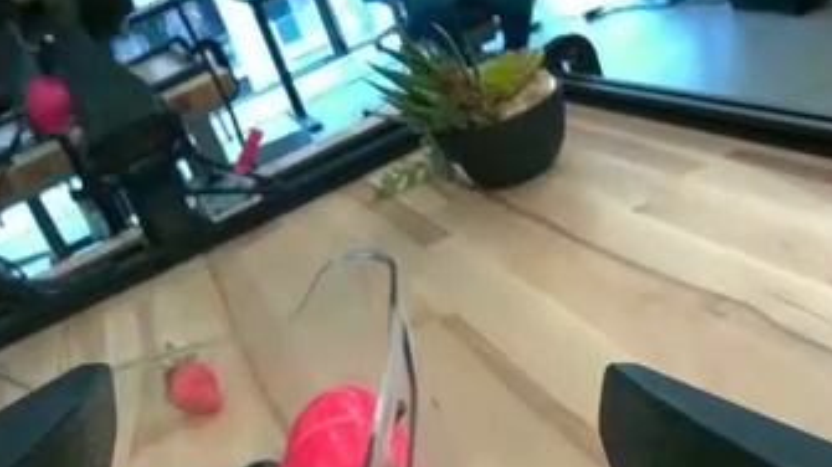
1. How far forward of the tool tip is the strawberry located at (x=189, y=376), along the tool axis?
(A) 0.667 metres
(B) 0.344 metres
(B) 0.344 metres
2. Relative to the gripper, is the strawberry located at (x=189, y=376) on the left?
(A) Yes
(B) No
(A) Yes
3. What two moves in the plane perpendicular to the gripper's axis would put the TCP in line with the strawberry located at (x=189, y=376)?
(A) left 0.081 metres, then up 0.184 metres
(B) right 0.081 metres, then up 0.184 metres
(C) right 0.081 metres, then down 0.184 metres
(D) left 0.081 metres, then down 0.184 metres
(D) left 0.081 metres, then down 0.184 metres
